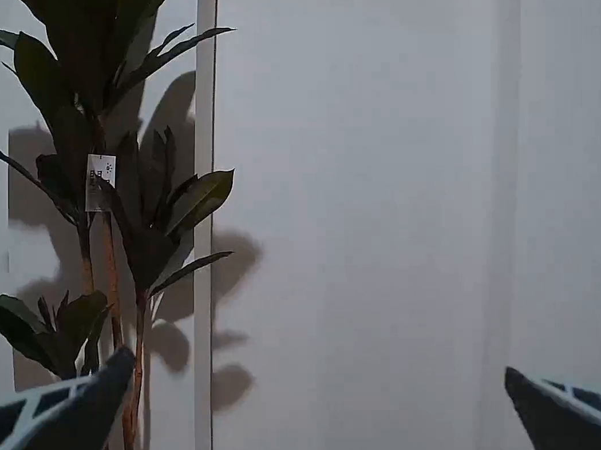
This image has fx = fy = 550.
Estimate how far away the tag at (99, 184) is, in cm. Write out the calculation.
Real span ≈ 12.3 cm
Opposite edges: (99, 211), (101, 155)
Span in pixels = √((101 - 99)² + (211 - 155)²) = 56 px
Distance from the camera = focal length × real span / span in pixels = 550 × 12.3 / 56 = 120.8 cm
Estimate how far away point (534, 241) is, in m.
1.375
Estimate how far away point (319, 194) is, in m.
1.554
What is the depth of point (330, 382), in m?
1.592
